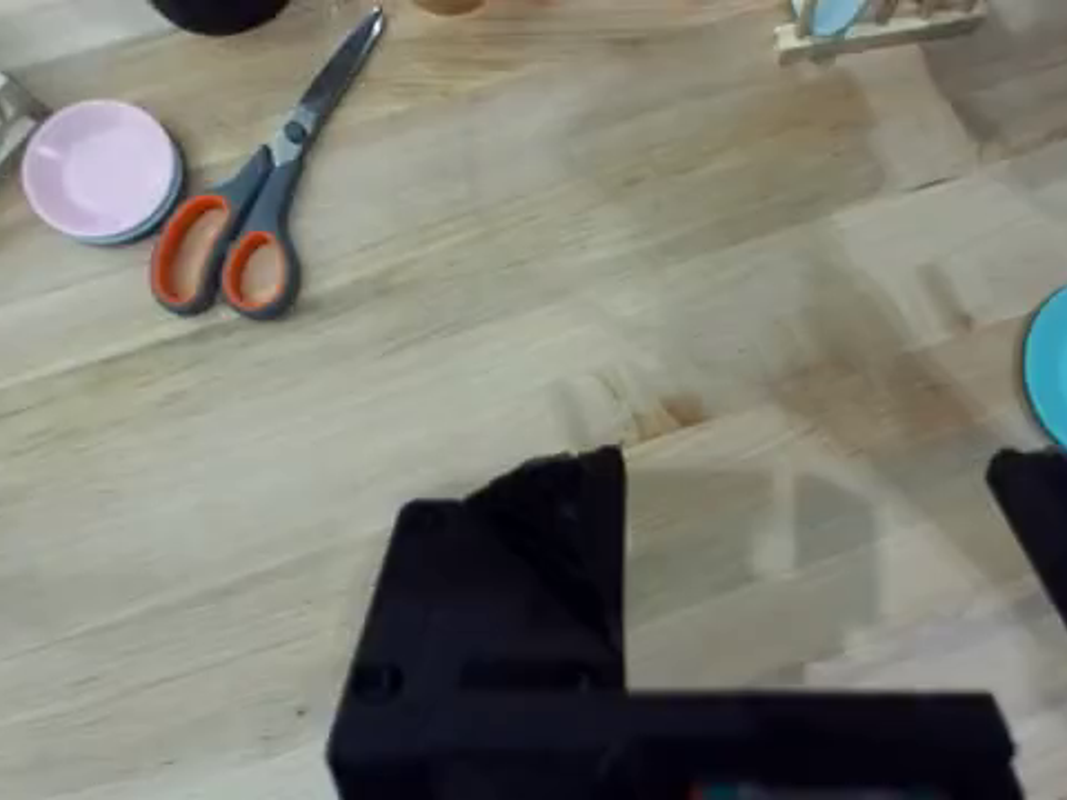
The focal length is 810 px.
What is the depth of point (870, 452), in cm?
45.0
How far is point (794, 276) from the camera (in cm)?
46.5
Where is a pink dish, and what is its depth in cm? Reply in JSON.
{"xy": [96, 172], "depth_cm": 44.6}
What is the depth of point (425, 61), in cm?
47.7
